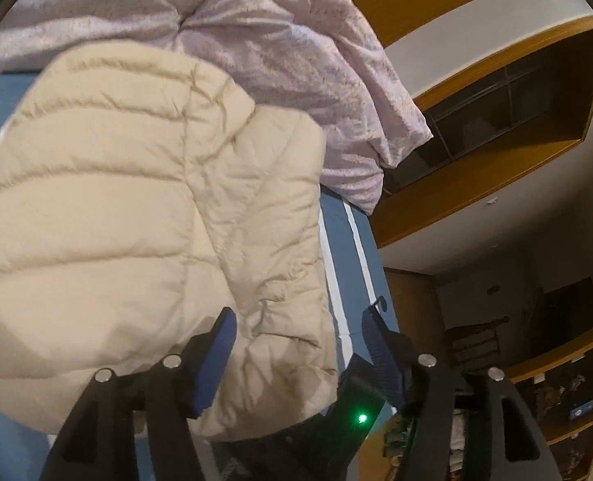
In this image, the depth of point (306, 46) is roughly 0.3 metres.
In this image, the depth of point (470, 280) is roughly 3.7 metres.
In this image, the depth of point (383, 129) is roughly 0.5 metres.
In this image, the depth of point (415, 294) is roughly 3.0 metres.
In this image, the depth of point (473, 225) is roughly 1.6 metres.
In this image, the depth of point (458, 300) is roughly 3.8 metres.
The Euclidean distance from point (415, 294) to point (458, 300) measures 1.6 metres.
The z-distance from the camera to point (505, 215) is 1.6 metres.
